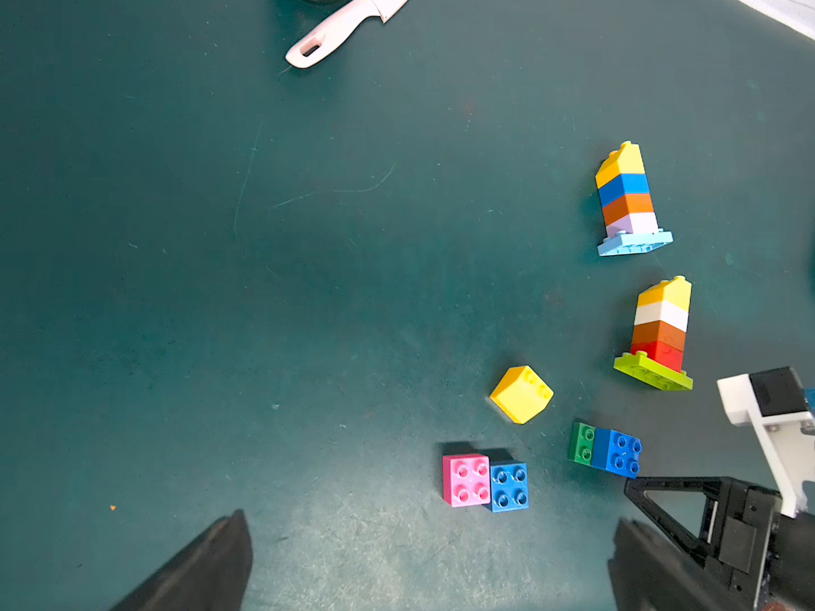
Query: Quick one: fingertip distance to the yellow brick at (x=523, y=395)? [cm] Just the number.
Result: 21.7
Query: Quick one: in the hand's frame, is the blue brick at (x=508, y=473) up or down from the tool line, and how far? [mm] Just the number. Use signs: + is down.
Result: 140
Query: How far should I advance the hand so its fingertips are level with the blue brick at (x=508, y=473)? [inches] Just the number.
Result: 6.1
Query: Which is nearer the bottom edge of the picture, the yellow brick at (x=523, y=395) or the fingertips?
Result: the fingertips
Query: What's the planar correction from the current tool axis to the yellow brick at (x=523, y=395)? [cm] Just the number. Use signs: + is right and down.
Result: [7.1, 9.1]
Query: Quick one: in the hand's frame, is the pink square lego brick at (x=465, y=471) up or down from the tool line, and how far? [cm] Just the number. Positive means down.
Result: 13.0
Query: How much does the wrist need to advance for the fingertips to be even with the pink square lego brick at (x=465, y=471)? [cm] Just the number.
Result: 14.7
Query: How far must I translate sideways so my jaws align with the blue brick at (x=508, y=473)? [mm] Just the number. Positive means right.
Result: 58
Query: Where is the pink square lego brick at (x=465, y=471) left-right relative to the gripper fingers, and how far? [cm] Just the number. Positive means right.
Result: 2.5
